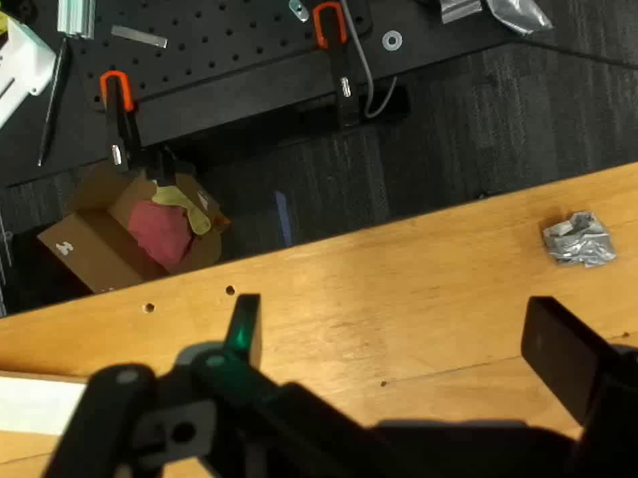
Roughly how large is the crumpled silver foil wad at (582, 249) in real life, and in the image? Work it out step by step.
True size: about 4.6 cm
Endpoints: (566, 219), (592, 267)
Apparent size = sqrt((592 - 566)^2 + (267 - 219)^2) = 55 px
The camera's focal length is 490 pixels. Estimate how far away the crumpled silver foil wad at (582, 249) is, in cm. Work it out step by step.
Distance from the camera = focal length * true size / apparent size = 490 * 4.6 / 55 = 41.0 cm
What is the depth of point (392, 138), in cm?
122.0
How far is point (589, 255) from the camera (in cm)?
40.5
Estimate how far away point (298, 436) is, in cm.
8.3
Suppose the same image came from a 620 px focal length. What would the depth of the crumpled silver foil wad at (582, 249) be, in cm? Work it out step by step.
Distance from the camera = focal length * true size / apparent size = 620 * 4.6 / 55 = 51.9 cm
